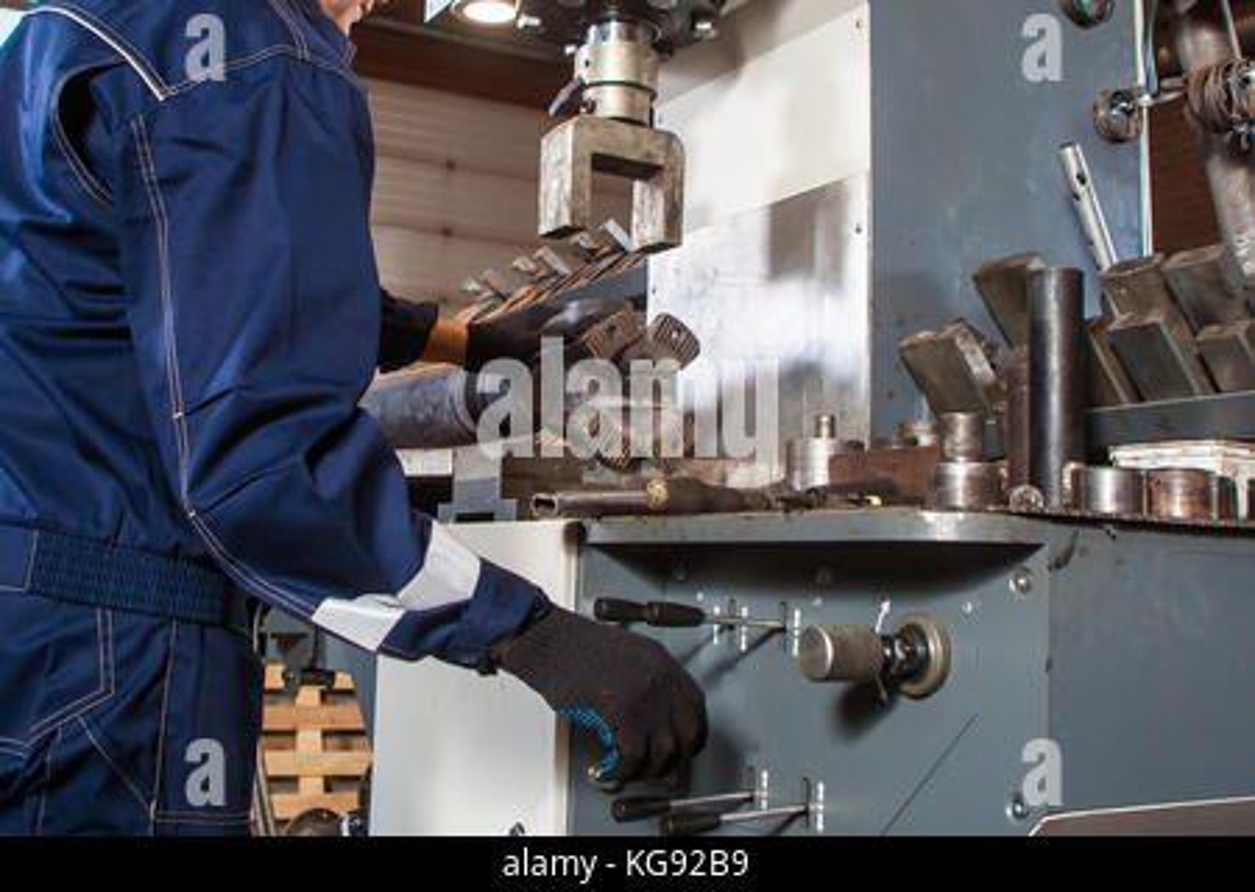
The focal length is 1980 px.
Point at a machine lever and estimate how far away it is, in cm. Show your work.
Location: (667, 804)
Edge pixels: (612, 812), (751, 795)
Size in the image = sqrt((751 - 612)**2 + (812 - 795)**2) = 140 px
Real size ~ 11.6 cm
Depth = focal length * real size / size in the image = 1980 * 11.6 / 140 = 164.1 cm
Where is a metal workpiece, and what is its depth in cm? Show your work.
Location: (659, 500)
Edge pixels: (534, 505), (796, 497)
Size in the image = sqrt((796 - 534)**2 + (505 - 497)**2) = 262 px
Real size ~ 21.8 cm
Depth = focal length * real size / size in the image = 1980 * 21.8 / 262 = 164.7 cm
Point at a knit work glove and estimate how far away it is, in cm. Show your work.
Location: (614, 692)
Edge pixels: (525, 631), (698, 751)
Size in the image = sqrt((698 - 525)**2 + (751 - 631)**2) = 211 px
Real size ~ 16.4 cm
Depth = focal length * real size / size in the image = 1980 * 16.4 / 211 = 153.9 cm
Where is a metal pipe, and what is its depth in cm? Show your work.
Location: (1055, 377)
Edge pixels: (1052, 505), (1058, 268)
Size in the image = sqrt((1058 - 1052)**2 + (505 - 268)**2) = 237 px
Real size ~ 18.4 cm
Depth = focal length * real size / size in the image = 1980 * 18.4 / 237 = 153.7 cm
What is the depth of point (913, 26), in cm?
185.6
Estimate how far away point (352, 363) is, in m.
1.480
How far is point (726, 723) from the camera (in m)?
1.727
